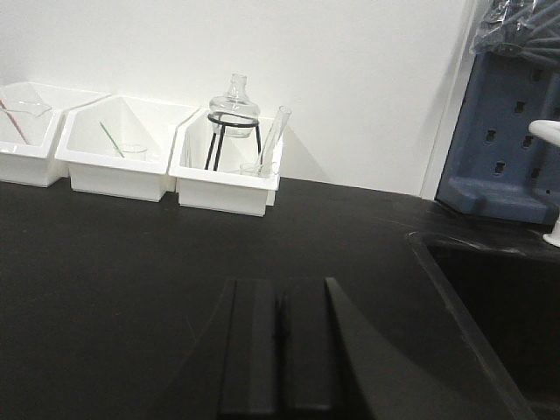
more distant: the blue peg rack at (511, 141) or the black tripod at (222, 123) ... The blue peg rack.
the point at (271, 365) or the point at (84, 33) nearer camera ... The point at (271, 365).
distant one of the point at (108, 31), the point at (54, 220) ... The point at (108, 31).
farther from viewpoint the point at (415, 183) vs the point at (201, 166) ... The point at (415, 183).
